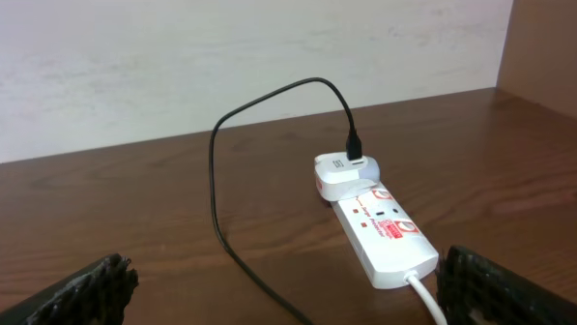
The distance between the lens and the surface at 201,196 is 41.6 cm.
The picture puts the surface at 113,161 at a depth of 52.7 cm.
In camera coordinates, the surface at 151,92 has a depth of 54.6 cm.
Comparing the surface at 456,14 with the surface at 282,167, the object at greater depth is the surface at 456,14.
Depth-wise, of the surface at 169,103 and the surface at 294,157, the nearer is the surface at 294,157.
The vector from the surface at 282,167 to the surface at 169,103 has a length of 25.6 cm.
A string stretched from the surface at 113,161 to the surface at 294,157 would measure 31.2 cm.
